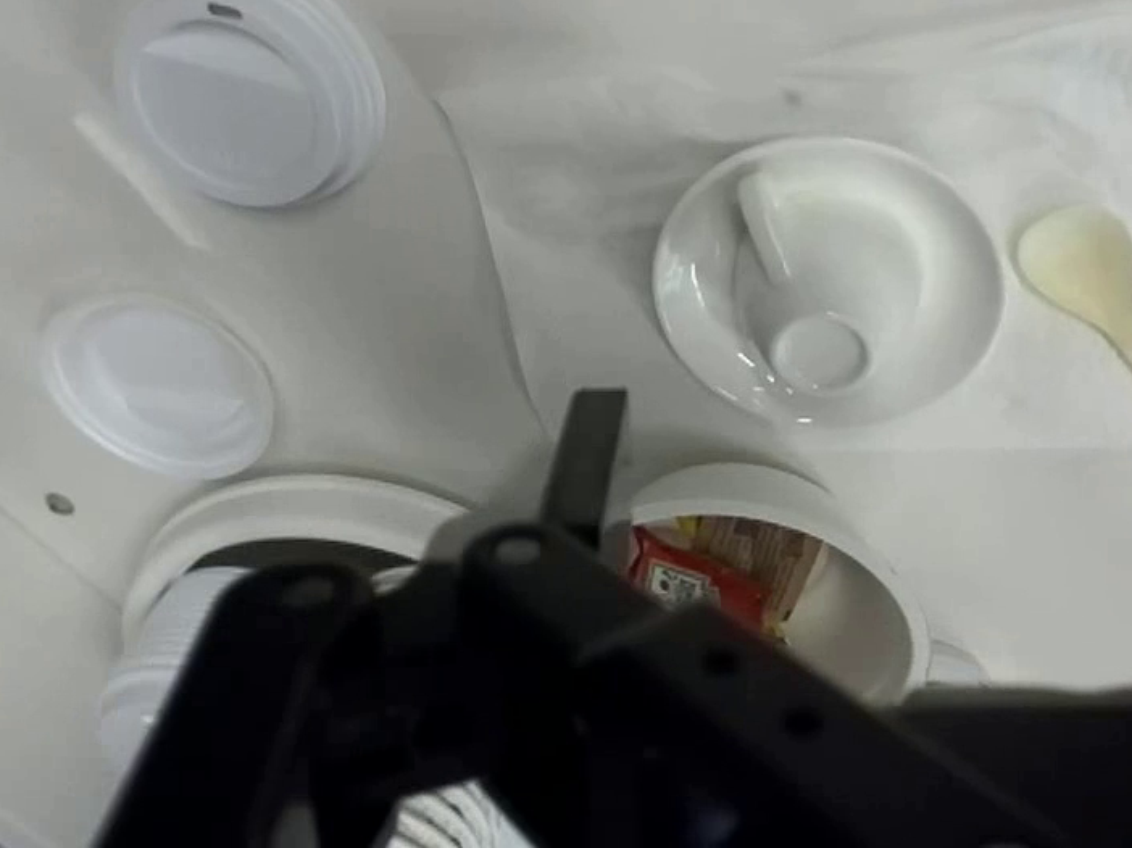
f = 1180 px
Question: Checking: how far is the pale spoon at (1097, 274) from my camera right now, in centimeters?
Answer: About 39 cm.

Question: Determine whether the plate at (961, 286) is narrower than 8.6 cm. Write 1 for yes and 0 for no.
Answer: 0

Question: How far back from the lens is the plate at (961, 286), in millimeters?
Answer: Looks like 397 mm.

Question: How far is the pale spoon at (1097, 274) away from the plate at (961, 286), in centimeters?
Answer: It's about 4 cm.

